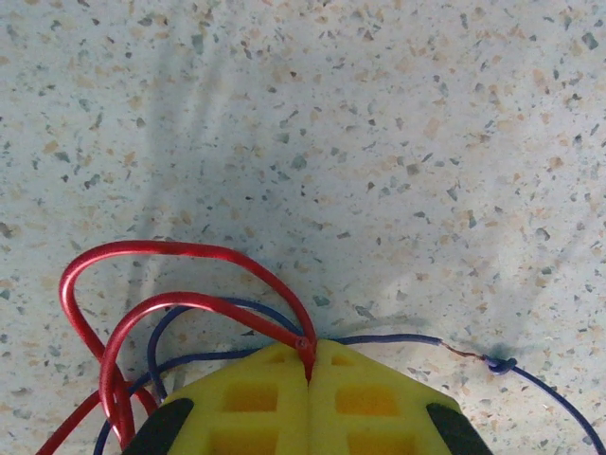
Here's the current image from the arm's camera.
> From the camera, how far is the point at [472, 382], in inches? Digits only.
4.0
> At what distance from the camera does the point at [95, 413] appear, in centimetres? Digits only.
9.0
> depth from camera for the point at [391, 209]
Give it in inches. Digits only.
3.7
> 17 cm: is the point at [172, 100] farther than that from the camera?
Nope
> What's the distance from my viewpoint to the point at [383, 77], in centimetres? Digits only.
9.1
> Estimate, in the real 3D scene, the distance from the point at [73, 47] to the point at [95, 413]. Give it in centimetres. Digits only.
8.6
